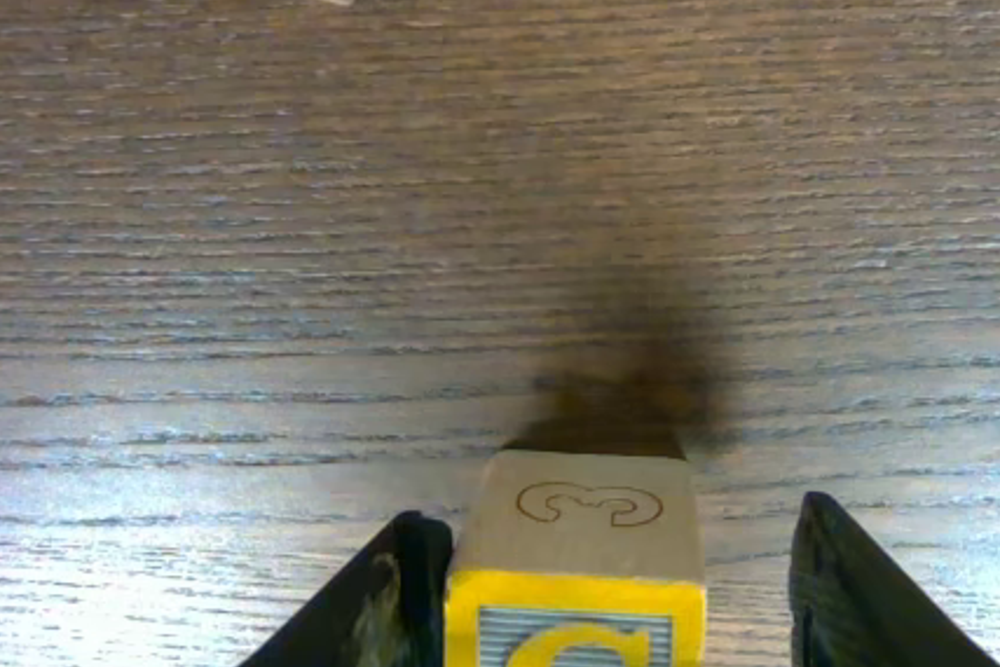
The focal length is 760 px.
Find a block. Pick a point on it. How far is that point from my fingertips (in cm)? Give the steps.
Where the fingertips would meet: pixel (587, 551), depth ≈ 9.5 cm
Block: pixel (574, 581), depth ≈ 7.9 cm
Ahead = object depth − fingertip depth = 7.9 − 9.5 = -1.6 cm
Right of the fingertips ≈ -0.1 cm
Down from the fingertips ≈ -0.2 cm
Total distance = √(ahead² + right² + down²) = √((-1.6)² + (-0.1)² + (-0.2)²) = 1.6 cm
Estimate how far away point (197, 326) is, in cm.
11.3
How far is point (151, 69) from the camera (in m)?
0.10
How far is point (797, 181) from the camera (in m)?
0.10
